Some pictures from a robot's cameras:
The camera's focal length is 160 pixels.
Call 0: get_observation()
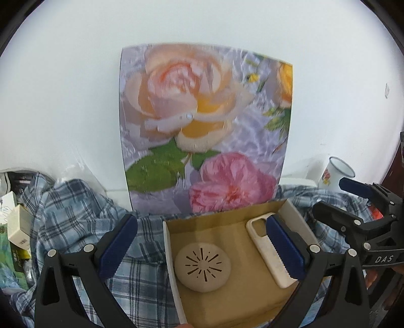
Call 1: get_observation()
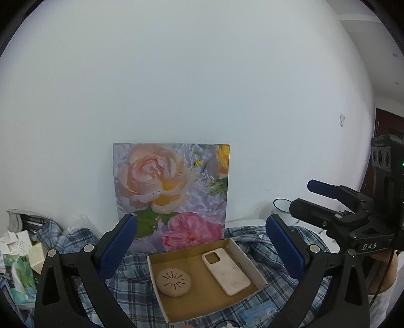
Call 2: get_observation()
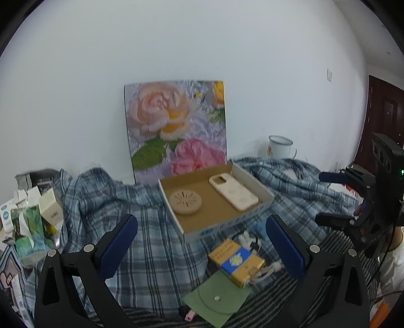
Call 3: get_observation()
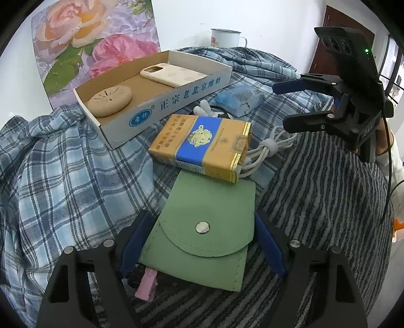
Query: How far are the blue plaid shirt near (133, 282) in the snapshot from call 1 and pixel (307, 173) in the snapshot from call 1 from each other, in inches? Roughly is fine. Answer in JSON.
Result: {"result_in": 34}
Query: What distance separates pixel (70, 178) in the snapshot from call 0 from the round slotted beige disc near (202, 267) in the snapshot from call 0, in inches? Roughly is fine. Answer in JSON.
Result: {"result_in": 12}
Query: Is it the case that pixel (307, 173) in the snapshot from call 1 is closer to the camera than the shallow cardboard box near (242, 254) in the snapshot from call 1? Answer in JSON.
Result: {"result": false}
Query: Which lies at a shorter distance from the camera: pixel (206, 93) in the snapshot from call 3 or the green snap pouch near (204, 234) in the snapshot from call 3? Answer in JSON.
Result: {"result": "green snap pouch near (204, 234) in the snapshot from call 3"}
